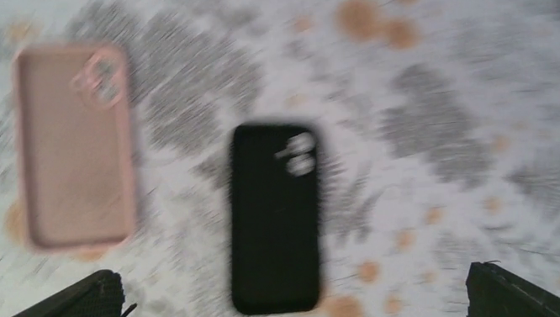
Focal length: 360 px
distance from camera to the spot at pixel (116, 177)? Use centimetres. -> About 28.0 centimetres from the camera.
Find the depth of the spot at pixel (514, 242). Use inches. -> Around 13.2 inches.
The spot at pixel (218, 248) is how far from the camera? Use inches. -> The spot at pixel (218, 248) sits about 11.4 inches away.
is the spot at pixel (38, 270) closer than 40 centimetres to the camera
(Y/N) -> Y
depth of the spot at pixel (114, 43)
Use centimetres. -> Depth: 28.3 centimetres.
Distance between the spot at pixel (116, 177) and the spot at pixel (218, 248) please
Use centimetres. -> About 9.6 centimetres.
